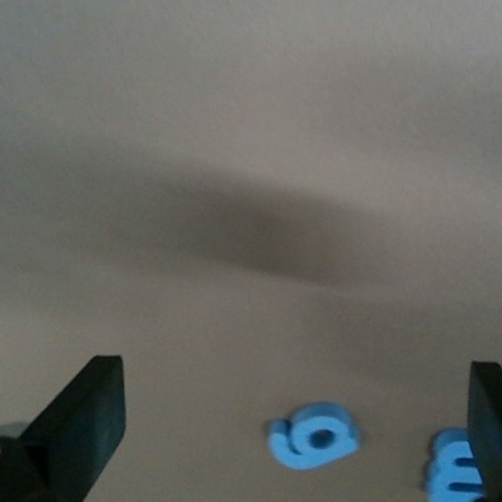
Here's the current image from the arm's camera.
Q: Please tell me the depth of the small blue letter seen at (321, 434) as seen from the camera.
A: About 24.2 cm.
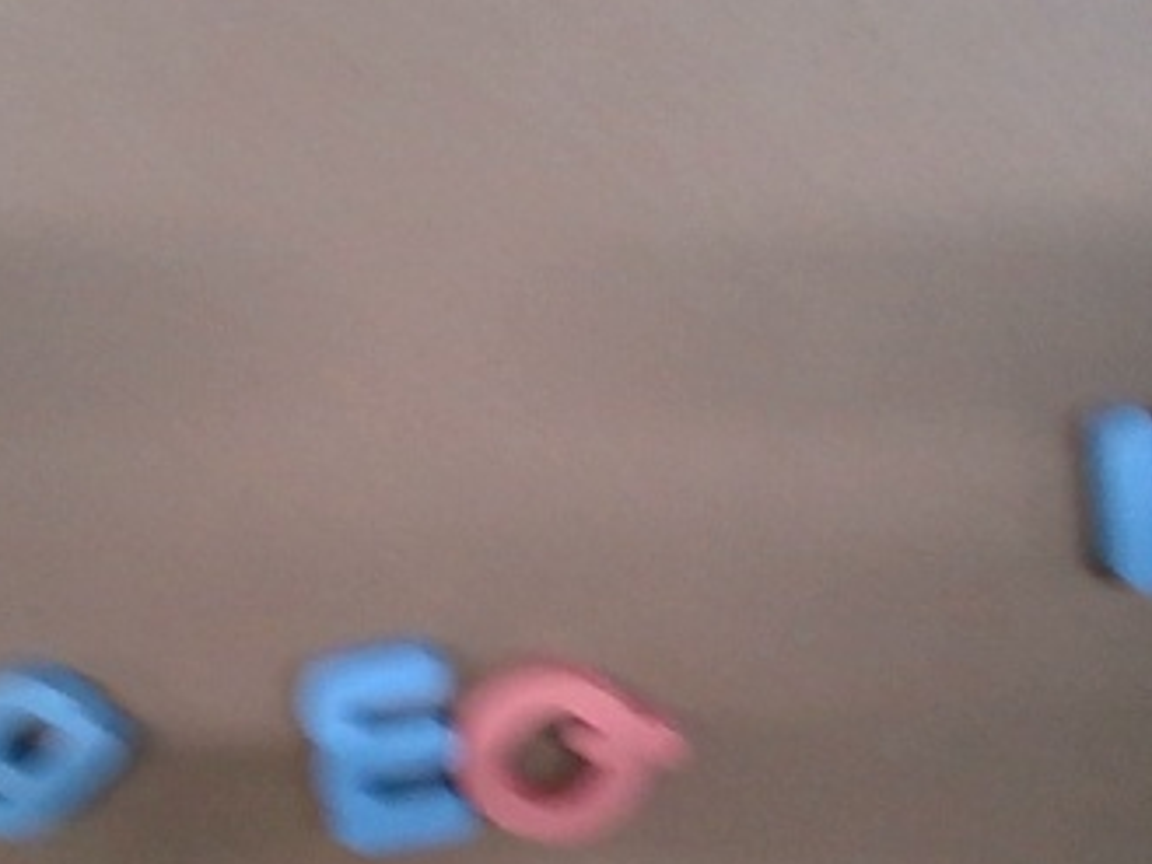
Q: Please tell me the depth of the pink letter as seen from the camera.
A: About 23.8 cm.
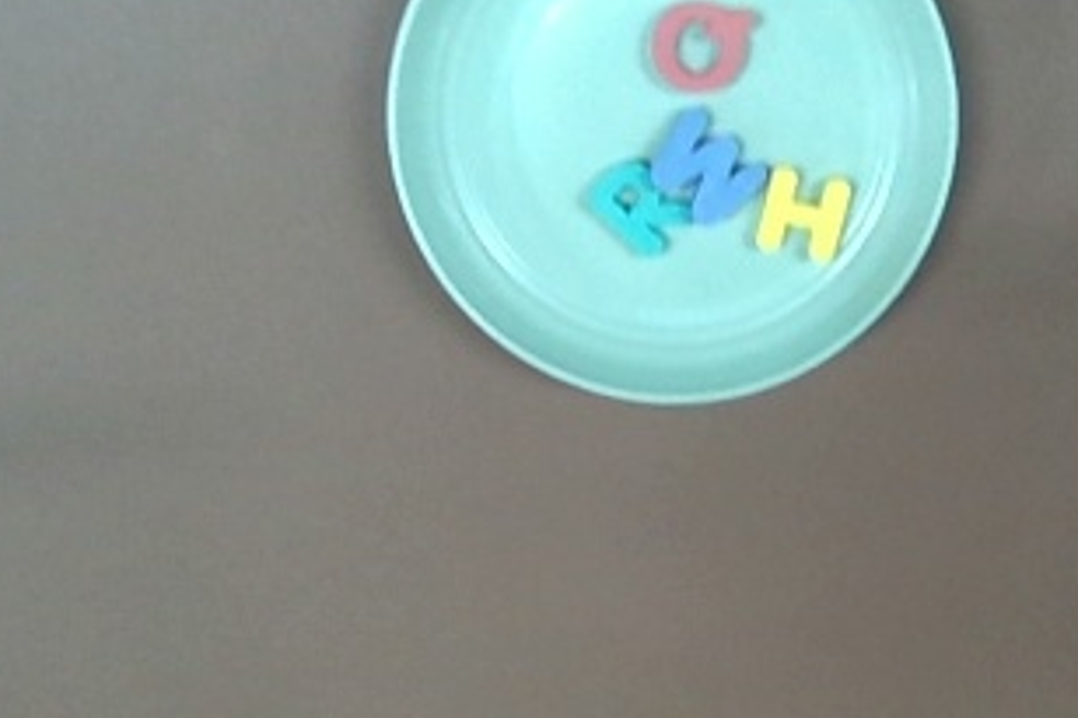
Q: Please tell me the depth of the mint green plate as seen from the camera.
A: About 49.0 cm.
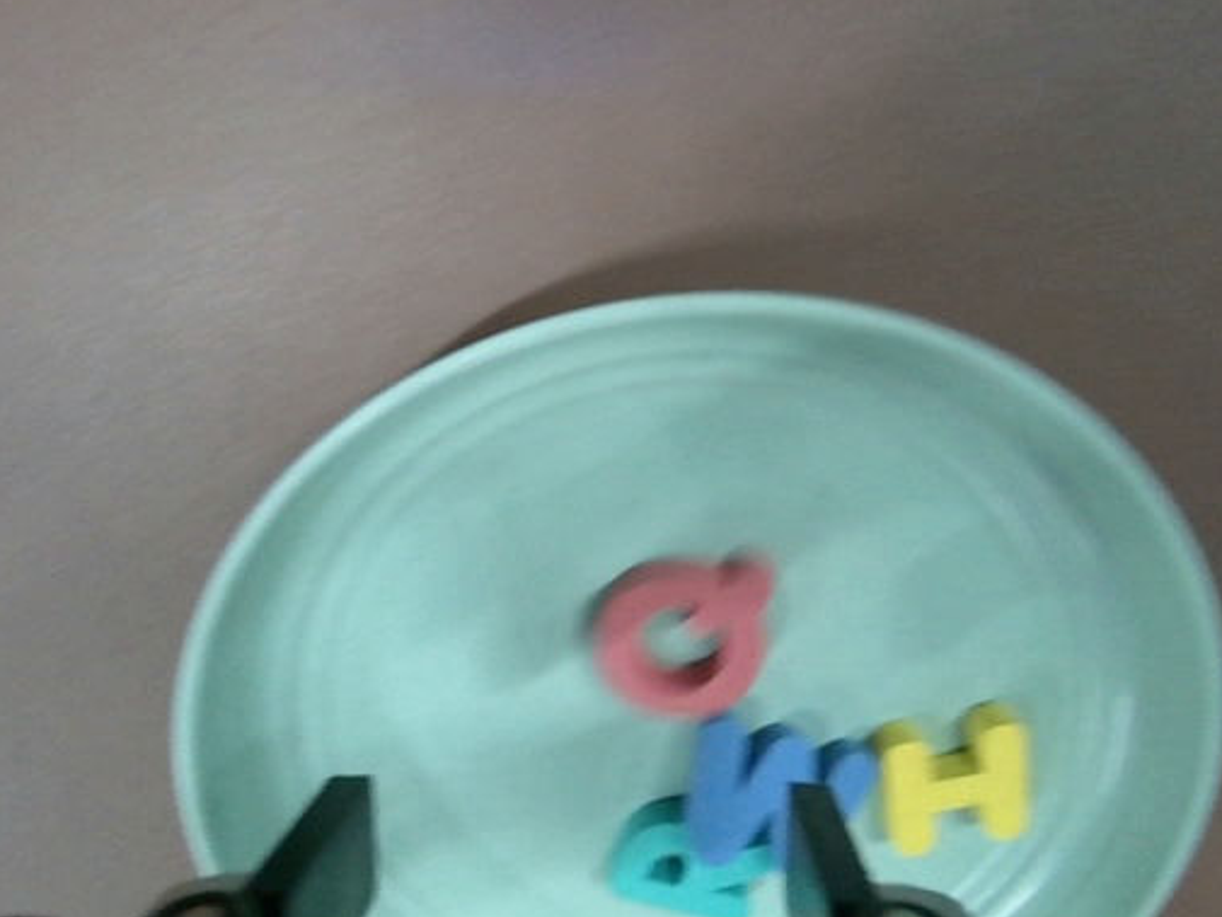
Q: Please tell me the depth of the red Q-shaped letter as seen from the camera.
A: About 18.3 cm.
